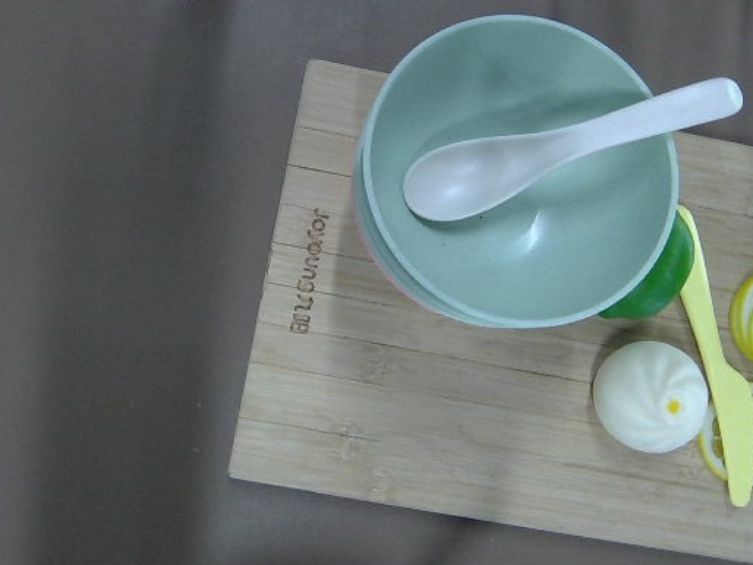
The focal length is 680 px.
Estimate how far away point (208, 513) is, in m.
0.377
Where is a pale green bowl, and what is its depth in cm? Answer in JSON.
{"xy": [558, 252], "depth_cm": 32.6}
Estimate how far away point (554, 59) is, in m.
0.312
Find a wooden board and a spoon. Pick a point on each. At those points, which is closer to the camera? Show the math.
Wooden board: pixel (391, 403), depth: about 38.1 cm
Spoon: pixel (460, 179), depth: about 32.6 cm
Compare the depths: 32.6 < 38.1
Closer: spoon
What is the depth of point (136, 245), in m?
0.385
